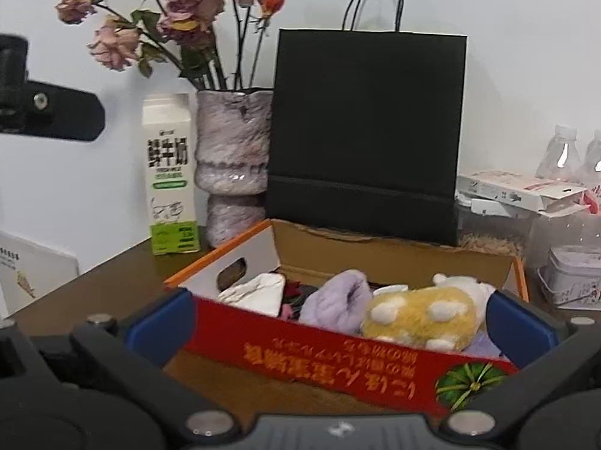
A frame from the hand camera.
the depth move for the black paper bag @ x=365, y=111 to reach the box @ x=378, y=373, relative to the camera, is closer
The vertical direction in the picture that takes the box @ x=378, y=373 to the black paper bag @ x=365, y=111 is up.
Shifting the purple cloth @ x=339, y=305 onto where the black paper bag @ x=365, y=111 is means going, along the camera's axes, 3.2 centimetres to the right, 21.0 centimetres up and 14.2 centimetres forward.
